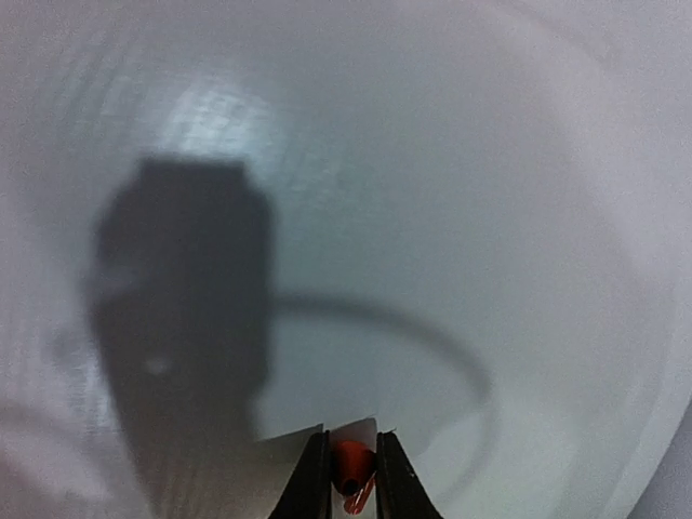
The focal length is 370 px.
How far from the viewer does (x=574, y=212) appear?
125mm

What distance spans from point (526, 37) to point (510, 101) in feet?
0.095

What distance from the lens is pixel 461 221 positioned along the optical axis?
0.332 feet

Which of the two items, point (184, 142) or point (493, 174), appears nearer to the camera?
point (184, 142)

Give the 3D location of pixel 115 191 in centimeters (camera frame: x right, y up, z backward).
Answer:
(-4.8, 1.4, -6.5)

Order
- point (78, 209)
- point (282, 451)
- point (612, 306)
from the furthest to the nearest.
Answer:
point (612, 306) > point (282, 451) > point (78, 209)

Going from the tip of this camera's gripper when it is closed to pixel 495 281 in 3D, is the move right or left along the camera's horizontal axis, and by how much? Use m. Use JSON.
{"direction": "right", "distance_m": 0.046}

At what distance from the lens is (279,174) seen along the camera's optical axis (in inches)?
3.11

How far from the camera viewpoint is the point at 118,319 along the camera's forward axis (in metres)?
0.069

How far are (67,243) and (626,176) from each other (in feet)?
0.702

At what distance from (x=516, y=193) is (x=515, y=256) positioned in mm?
21

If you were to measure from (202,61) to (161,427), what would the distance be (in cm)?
8.6

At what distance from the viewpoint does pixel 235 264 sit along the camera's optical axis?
0.257ft

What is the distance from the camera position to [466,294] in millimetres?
106

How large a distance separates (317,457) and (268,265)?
0.046 metres

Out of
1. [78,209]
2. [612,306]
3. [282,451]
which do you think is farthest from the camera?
[612,306]

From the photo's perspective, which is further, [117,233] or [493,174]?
[493,174]

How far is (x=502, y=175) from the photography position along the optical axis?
0.347 ft

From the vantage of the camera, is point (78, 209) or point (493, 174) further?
point (493, 174)

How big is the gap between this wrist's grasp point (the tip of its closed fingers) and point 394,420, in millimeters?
16

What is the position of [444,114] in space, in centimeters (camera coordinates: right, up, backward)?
(2.7, 4.0, -9.4)

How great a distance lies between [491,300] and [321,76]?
8.3 centimetres

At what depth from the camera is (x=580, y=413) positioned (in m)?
0.150

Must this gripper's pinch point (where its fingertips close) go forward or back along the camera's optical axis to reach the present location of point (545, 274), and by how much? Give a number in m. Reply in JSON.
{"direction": "forward", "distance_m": 0.029}

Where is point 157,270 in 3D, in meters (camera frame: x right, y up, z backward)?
(-0.040, -0.003, -0.071)

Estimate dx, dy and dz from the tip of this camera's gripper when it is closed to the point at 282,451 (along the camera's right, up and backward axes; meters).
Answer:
(-0.019, 0.000, 0.003)

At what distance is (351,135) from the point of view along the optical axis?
0.084m
